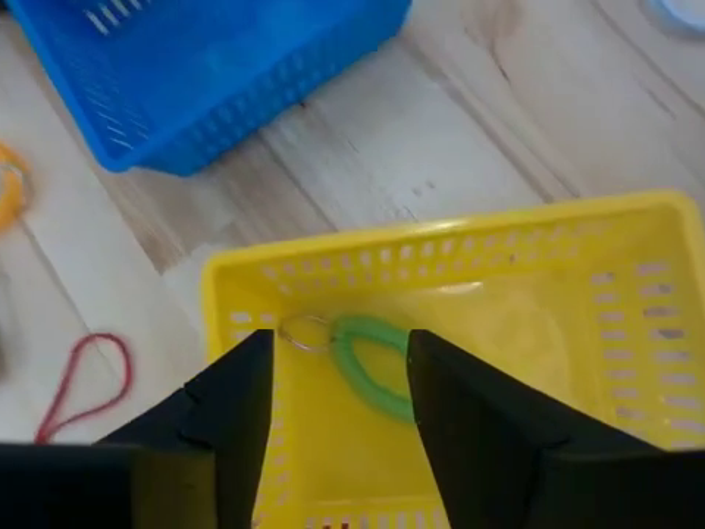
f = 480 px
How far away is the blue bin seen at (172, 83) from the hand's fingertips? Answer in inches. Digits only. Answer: 7.2
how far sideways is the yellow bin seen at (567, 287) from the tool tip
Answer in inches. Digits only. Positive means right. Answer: 3.9
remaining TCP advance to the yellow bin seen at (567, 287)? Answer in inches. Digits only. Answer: 3.2
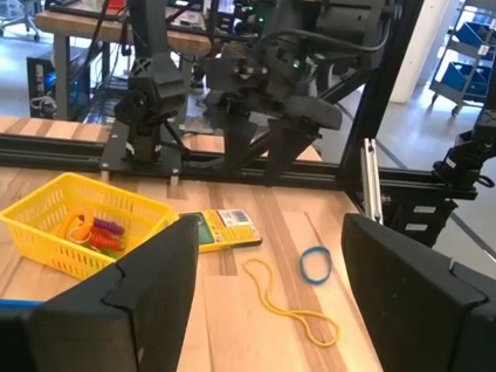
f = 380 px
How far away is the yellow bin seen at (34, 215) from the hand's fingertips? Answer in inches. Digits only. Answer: 16.1
